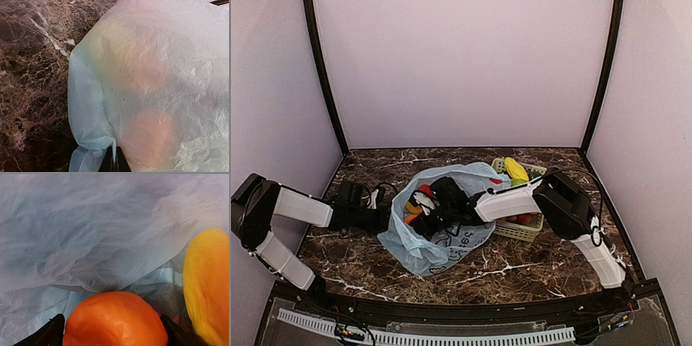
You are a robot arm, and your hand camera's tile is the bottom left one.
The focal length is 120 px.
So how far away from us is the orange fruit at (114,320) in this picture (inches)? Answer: The range from the camera to the orange fruit at (114,320) is 2.5 in.
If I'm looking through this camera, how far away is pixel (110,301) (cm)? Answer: The camera sees pixel (110,301) at a depth of 7.2 cm.
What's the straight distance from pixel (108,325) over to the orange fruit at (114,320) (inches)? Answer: A string stretched from pixel (108,325) to the orange fruit at (114,320) would measure 0.2 in.
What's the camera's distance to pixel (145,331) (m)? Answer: Pixel (145,331) appears at a camera distance of 0.061 m.
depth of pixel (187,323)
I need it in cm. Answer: The distance between the lens and pixel (187,323) is 8.1 cm.
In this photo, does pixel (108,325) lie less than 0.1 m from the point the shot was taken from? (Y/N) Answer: Y
